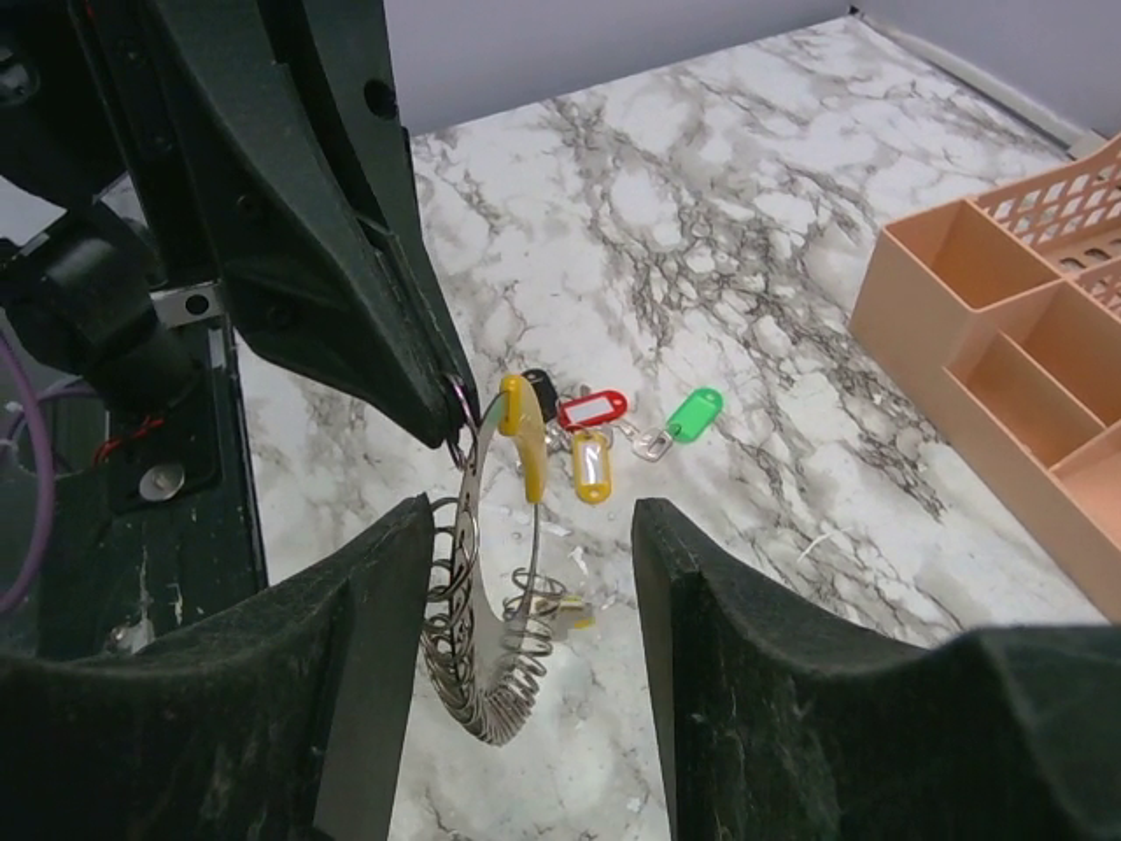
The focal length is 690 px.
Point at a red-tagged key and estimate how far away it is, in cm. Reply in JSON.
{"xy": [592, 410], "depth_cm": 45.6}
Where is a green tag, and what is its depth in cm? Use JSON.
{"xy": [694, 416], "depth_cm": 44.8}
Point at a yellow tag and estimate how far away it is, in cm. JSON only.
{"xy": [589, 445], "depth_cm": 43.7}
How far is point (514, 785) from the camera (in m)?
0.33
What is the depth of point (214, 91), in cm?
14.4
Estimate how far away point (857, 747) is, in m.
0.05
